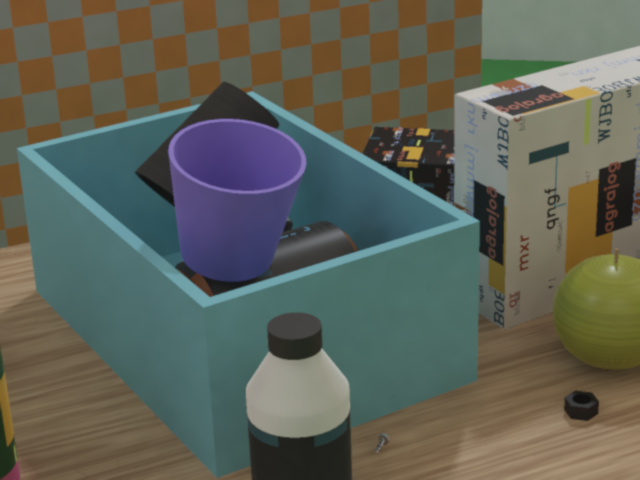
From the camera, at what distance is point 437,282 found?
933mm

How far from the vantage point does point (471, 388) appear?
977mm

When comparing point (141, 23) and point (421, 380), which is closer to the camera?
point (421, 380)

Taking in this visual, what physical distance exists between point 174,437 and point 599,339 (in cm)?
28.6

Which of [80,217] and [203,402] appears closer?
[203,402]

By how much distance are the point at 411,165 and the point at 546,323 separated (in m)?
0.19

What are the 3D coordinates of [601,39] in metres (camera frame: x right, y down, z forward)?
(0.740, -0.527, 3.813)

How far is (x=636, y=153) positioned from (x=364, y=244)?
0.21 m

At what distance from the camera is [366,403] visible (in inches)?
36.96

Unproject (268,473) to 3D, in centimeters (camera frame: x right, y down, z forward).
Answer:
(-2.9, 13.0, 80.9)

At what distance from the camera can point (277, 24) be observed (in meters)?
1.47

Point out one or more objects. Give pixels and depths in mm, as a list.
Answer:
- bottle [298, 407]: 786 mm

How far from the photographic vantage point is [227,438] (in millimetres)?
887

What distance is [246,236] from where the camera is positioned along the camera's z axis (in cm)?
92.4

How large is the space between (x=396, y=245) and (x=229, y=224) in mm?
106

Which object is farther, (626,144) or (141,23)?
(141,23)

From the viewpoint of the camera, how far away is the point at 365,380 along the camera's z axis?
36.65 inches

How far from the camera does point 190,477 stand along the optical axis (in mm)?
896
